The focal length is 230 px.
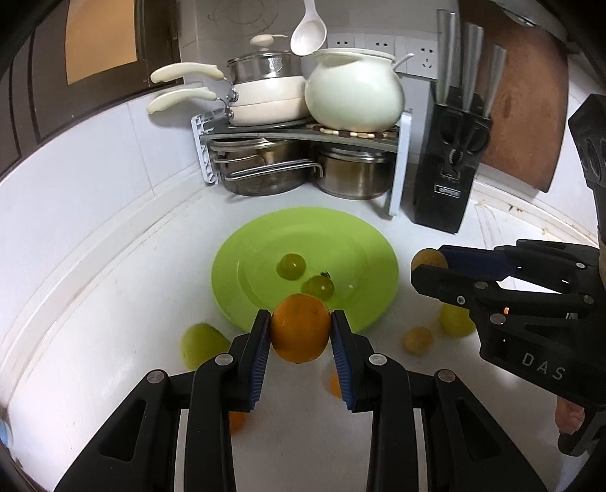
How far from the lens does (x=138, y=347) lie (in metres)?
0.203

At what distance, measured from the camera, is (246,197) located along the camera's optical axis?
43.1 cm

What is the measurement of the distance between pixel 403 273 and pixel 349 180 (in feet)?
0.627

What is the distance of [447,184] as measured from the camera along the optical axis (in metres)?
0.284

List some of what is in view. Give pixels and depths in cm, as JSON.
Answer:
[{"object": "pot rack", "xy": [303, 133], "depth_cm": 31.6}, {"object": "white counter", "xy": [113, 302], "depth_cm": 25.1}]

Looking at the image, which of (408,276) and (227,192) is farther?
(227,192)

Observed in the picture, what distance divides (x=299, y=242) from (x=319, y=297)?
10.6 cm

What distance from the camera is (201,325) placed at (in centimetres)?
18.1

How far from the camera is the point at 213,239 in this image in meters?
0.341

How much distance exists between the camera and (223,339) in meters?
0.183

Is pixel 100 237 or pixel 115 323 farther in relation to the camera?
pixel 100 237

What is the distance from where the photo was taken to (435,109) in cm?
21.3

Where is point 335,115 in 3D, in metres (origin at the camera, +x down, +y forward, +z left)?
(-0.196, 0.277, -0.049)

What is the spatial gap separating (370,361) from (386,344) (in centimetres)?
14.8

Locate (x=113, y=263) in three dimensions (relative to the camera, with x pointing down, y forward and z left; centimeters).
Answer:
(1.2, 31.0, 32.4)

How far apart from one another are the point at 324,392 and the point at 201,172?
18.87 inches

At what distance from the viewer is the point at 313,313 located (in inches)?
4.22
